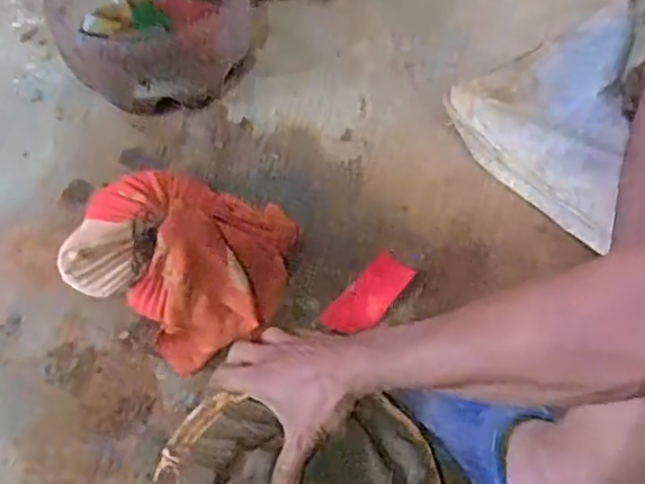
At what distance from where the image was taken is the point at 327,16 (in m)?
0.918

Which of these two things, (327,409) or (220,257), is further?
(220,257)

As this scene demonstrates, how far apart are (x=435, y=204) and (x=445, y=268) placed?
83mm

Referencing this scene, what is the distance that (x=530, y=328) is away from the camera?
39.1cm

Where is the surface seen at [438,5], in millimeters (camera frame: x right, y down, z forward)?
(163, -334, 898)

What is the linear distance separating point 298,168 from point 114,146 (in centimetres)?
23.5

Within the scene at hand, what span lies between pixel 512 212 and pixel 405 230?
12.8 centimetres

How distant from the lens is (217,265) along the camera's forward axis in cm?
59.5

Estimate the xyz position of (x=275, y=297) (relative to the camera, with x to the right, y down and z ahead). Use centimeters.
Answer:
(-4.9, 5.8, 65.9)

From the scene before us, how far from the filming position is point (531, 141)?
0.772 m

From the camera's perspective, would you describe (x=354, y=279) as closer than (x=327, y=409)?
No

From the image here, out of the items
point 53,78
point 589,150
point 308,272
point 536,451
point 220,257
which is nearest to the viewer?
point 536,451

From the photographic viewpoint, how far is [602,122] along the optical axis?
79.1 cm

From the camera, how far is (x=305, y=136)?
79.4 centimetres

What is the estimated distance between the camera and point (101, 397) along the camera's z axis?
61.2 centimetres

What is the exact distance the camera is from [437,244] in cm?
70.1

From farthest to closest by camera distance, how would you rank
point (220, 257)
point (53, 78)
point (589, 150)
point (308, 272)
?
point (53, 78)
point (589, 150)
point (308, 272)
point (220, 257)

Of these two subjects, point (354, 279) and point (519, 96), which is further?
point (519, 96)

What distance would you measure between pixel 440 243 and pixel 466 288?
0.193 ft

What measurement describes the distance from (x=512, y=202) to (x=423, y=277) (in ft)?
0.495

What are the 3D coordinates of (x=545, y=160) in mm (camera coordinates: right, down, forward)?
(264, -97, 757)

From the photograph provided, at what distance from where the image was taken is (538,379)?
0.403 m

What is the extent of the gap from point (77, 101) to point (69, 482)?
0.477 metres
